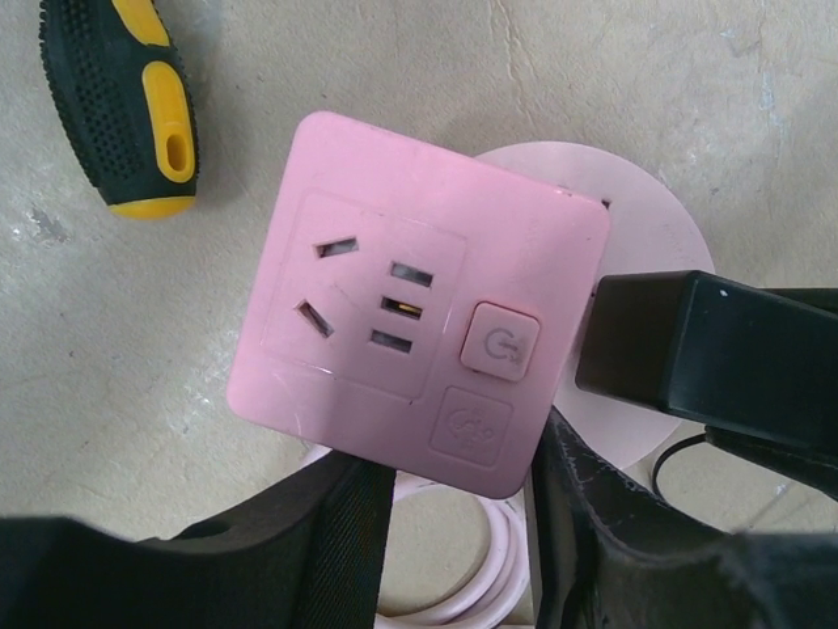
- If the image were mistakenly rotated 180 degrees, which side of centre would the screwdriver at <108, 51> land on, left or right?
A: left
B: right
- B
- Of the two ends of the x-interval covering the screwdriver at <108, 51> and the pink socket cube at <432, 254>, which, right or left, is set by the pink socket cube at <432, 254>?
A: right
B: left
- A
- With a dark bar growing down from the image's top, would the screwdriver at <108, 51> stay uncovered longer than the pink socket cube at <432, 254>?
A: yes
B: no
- B
